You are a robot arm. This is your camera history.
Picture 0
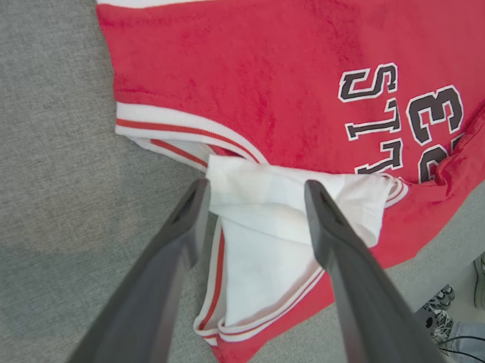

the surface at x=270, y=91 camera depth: 16.8 centimetres
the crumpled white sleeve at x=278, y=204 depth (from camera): 14.6 centimetres
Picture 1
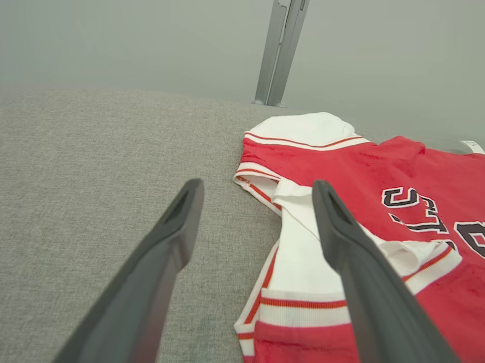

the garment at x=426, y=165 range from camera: 31.9 centimetres
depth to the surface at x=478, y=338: 16.5 centimetres
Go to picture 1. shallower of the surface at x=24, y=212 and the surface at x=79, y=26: the surface at x=24, y=212
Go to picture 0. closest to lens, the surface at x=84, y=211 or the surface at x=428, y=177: the surface at x=84, y=211
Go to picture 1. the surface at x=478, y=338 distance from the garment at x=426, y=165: 20.9 centimetres
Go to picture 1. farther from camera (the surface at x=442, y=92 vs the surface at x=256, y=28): the surface at x=442, y=92
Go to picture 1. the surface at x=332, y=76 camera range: 69.3 centimetres
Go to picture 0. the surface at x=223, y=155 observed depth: 14.9 centimetres
